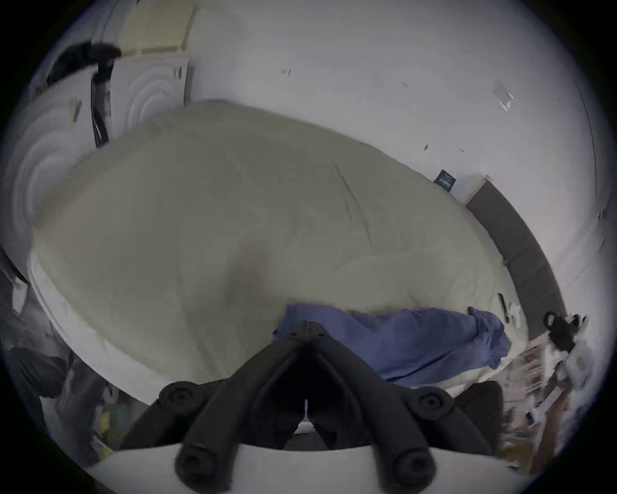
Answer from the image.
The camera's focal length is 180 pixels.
I need to know: is the surface at [469, 246] nearer the camera than the surface at [461, 291] is? (yes/no) -> No
Please tell me the depth of the surface at [165, 312] as seen from the camera. [millimetres] -> Around 157 mm
Say the depth of the surface at [365, 279]. [millimetres] -> Around 278 mm
Which sits in front relative to the camera, the surface at [261, 208] or the surface at [409, 191]? -> The surface at [261, 208]
